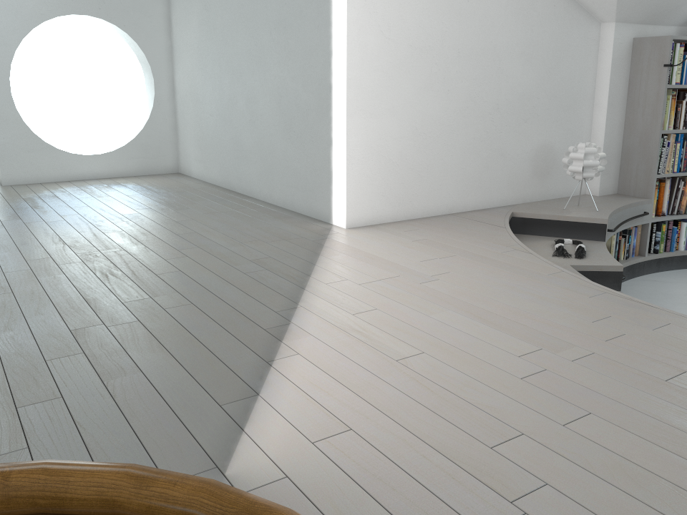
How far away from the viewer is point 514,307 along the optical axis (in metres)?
2.82

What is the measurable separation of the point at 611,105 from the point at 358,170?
2607 millimetres

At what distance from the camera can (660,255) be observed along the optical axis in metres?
5.72

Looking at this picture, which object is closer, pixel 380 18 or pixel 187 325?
pixel 187 325

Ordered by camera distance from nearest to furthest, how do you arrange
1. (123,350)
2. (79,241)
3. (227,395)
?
(227,395), (123,350), (79,241)

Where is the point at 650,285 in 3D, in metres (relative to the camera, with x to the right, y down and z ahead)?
(2.60, 0.24, 5.38)

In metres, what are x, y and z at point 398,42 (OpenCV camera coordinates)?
(0.37, -1.45, 4.24)

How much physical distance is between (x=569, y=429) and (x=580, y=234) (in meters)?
3.22

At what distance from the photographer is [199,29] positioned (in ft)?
19.7

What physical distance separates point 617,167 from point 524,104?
1.28 metres

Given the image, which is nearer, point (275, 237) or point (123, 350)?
point (123, 350)

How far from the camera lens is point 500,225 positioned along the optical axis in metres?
4.44

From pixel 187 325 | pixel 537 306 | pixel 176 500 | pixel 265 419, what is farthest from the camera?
pixel 537 306

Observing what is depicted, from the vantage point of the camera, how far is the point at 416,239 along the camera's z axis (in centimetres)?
405

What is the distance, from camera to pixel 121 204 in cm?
520

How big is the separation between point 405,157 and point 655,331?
2.33 meters

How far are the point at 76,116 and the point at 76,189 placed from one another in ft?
15.4

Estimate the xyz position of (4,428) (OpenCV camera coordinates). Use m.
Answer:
(-0.97, 0.49, 1.84)

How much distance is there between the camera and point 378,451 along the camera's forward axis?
1.73 meters

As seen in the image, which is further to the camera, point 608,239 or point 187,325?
point 608,239

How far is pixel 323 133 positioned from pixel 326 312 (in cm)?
198

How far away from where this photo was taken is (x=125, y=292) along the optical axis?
3019mm

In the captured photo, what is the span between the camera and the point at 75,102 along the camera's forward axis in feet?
32.6
